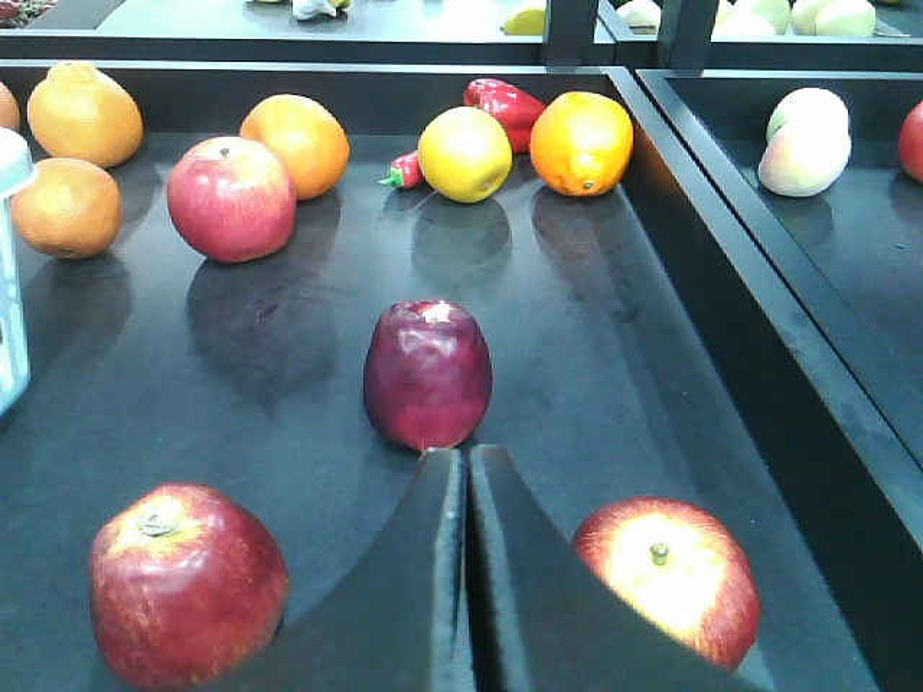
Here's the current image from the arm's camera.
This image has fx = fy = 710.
> What vertical correction in the tool frame aligns the tool tip with the red apple at column 188, row 568? Answer in a sentence.
Aligning the fingers with the red apple at column 188, row 568, as seen in the wrist camera, takes a vertical move of 112 mm down.
> Can you see if the red apple at column 188, row 568 is left of the fingertips? Write 1 for yes and 0 for no.
1
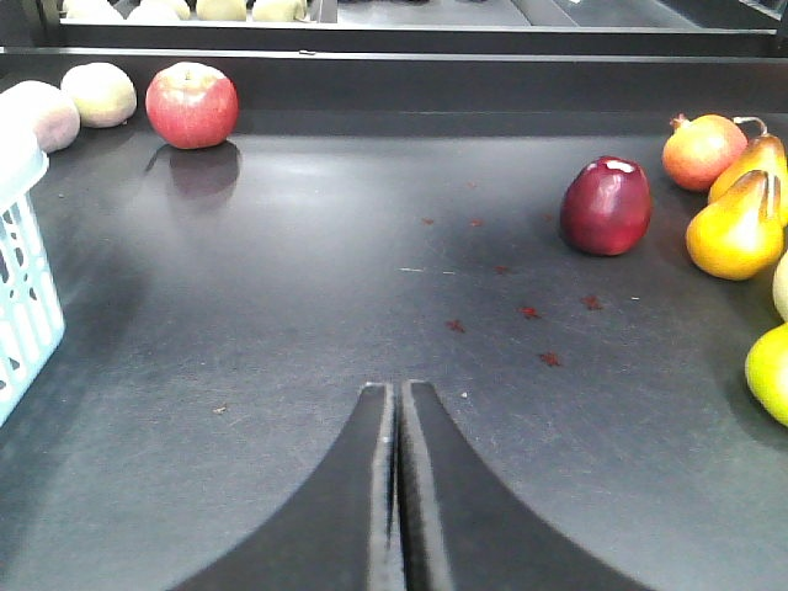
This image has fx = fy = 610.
> Can you see if the pale blue basket is left of the fingertips? Write 1 for yes and 0 for no.
1
